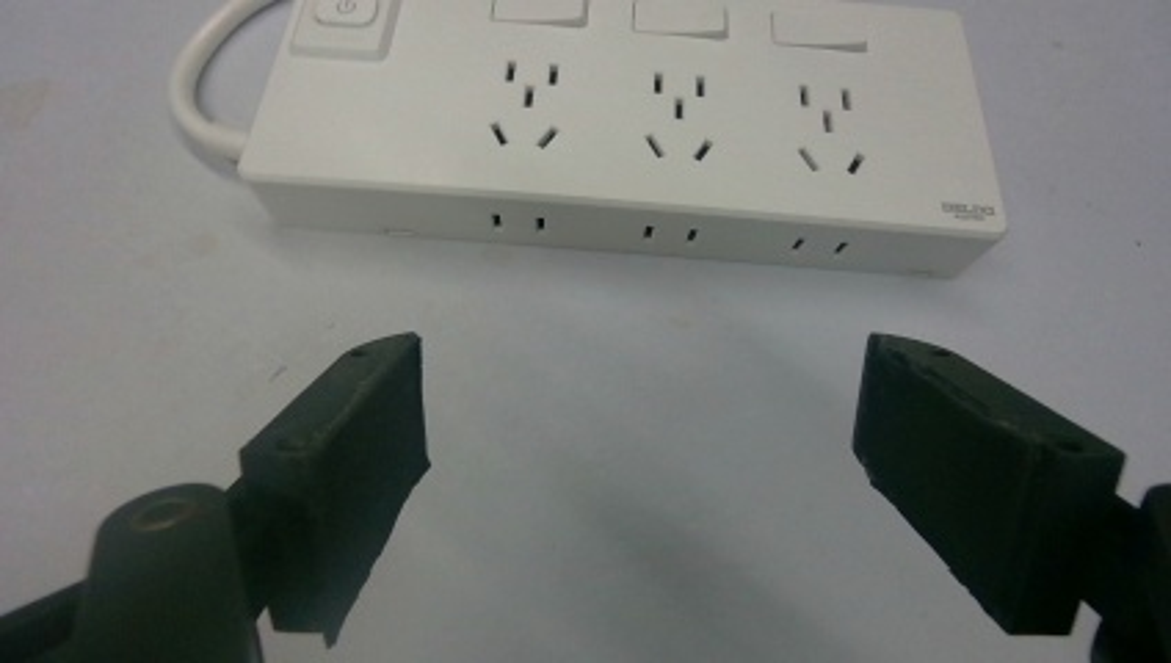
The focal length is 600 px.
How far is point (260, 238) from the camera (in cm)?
18.3
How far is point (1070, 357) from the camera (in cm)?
17.7
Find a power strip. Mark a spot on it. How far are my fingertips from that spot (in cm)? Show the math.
Where the fingertips would meet: at (631, 365), depth: about 11.2 cm
Power strip: at (747, 131), depth: about 17.3 cm
Ahead = object depth - fingertip depth = 17.3 - 11.2 = 6.1 cm
Right of the fingertips: about 3.8 cm
Down from the fingertips: about -6.4 cm
Straight-line distance = sqrt(ahead^2 + right^2 + down^2) = sqrt(6.1^2 + 3.8^2 + (-6.4)^2) = 9.6 cm
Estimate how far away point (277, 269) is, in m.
0.179
